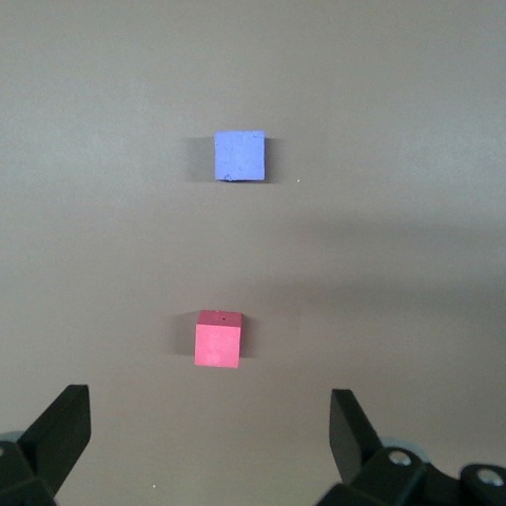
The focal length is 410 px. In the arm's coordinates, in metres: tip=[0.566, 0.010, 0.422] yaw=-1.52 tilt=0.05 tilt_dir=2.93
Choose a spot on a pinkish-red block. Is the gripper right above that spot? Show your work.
Pinkish-red block: at (219, 327)
Spot straight below the gripper: (233, 259)
Error right in the image ≈ -0.018 m
Error up in the image ≈ -0.083 m
Image right, in the arm's axes = (cos(yaw), sin(yaw)) = (cos(-1.52), sin(-1.52)) = (0.051, -0.999)
Image up, in the arm's axes = (-sin(yaw), cos(yaw)) = (0.999, 0.051)
Move = error right × image right + error up × image up = -0.018 × (0.051, -0.999) + (-0.083) × (0.999, 0.051) = (-0.084, 0.014) m
New position = tip + move = (0.566, 0.010) + (-0.084, 0.014) = (0.482, 0.024) m
Distance to move = √((-0.084)² + 0.014²) = 0.085 m
Lined up (within 0.02 m)? 0.085 ≥ 0.02, so no
